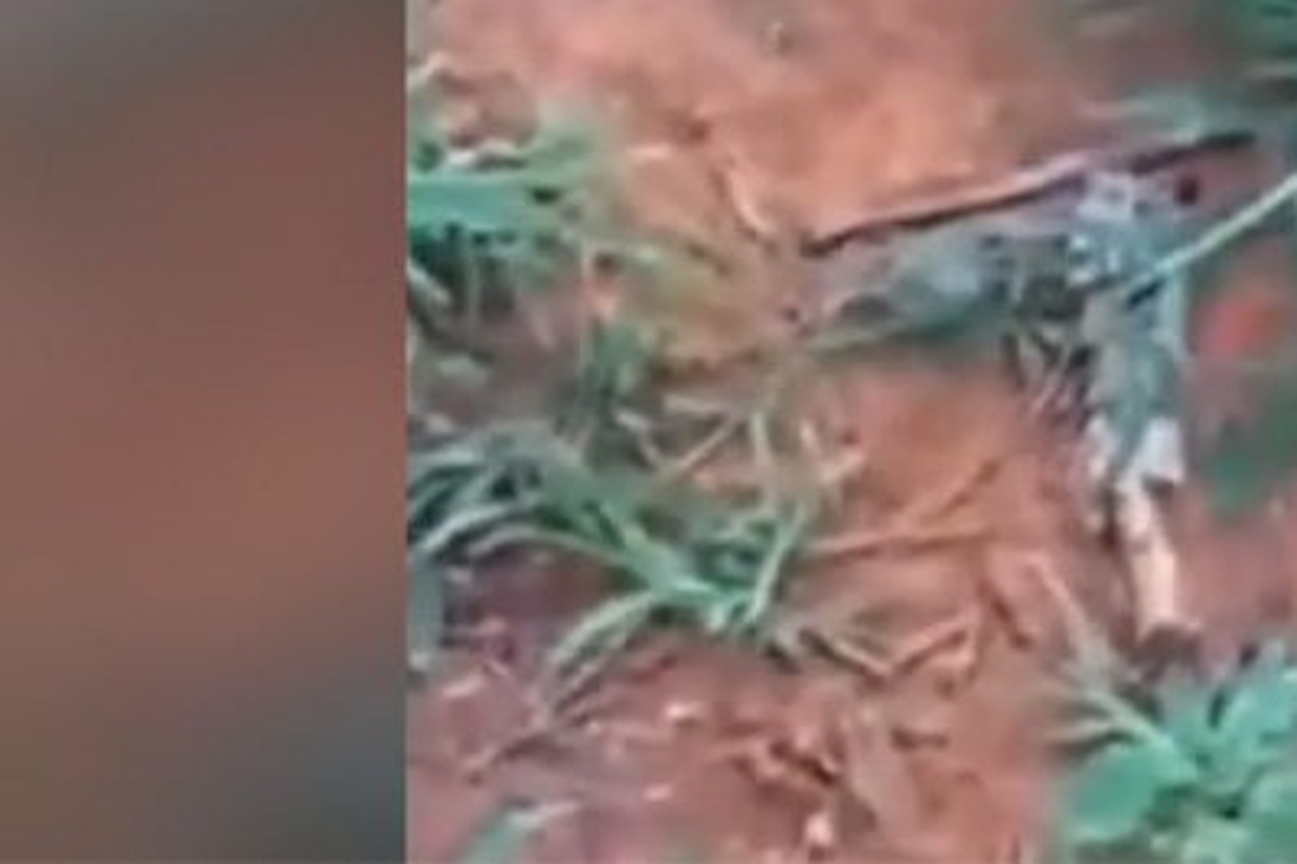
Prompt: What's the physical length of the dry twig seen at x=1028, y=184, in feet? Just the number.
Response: 0.6

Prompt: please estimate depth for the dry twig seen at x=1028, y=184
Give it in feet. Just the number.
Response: 7.5

